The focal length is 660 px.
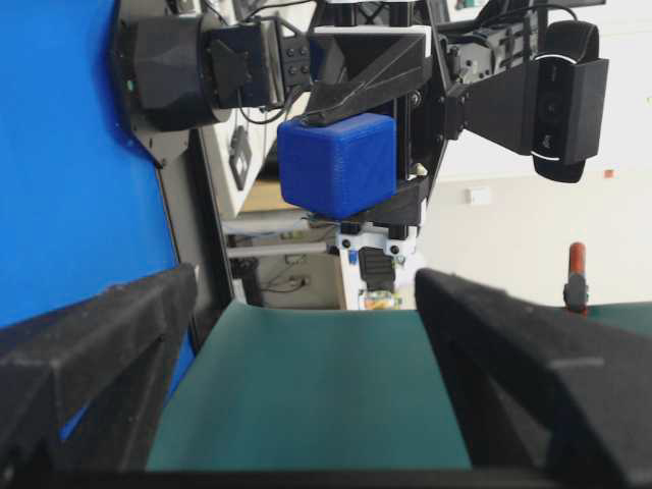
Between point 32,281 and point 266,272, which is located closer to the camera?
point 32,281

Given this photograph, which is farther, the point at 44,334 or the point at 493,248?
the point at 493,248

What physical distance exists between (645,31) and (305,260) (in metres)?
1.893

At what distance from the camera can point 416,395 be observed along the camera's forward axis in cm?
81.2

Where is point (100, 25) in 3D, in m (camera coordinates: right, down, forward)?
(-0.225, -0.230, 0.671)

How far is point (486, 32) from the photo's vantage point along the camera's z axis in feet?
1.870

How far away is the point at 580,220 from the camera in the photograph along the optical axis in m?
3.215

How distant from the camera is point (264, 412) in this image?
2.603ft

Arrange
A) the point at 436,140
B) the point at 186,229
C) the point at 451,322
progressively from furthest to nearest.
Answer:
1. the point at 186,229
2. the point at 436,140
3. the point at 451,322

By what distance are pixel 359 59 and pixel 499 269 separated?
311.4cm

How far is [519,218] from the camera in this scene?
325.8 centimetres

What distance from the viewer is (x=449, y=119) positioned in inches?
14.80

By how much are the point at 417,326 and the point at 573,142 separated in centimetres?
61.8

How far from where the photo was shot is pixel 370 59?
0.332 m

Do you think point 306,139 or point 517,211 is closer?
point 306,139

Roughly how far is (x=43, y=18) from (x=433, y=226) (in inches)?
113.04

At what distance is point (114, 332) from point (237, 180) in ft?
3.771

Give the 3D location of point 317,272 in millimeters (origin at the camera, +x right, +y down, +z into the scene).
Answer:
(-22, 94, 3188)

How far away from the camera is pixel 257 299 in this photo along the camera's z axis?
10.147ft

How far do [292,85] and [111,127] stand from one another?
0.680 feet

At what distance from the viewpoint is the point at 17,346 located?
0.095m

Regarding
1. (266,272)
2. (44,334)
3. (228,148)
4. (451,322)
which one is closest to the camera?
(44,334)

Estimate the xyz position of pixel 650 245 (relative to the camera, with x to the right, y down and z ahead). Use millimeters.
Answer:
(1595, -39, 3209)
